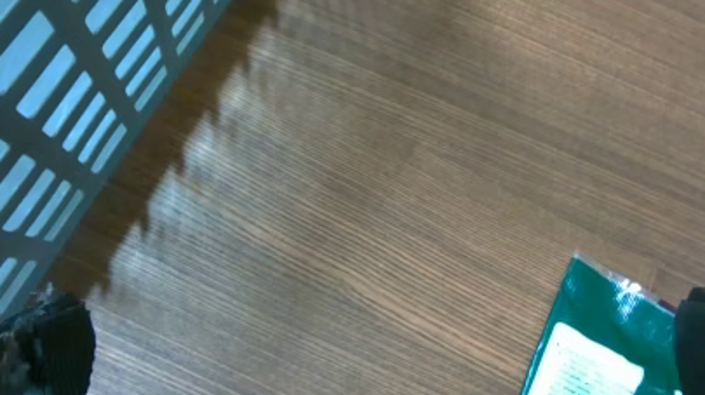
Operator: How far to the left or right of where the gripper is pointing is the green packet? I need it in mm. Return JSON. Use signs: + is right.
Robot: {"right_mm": 114}
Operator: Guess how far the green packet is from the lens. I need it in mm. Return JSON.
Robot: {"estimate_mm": 301}
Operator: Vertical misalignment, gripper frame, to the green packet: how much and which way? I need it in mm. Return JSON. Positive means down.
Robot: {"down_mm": 188}
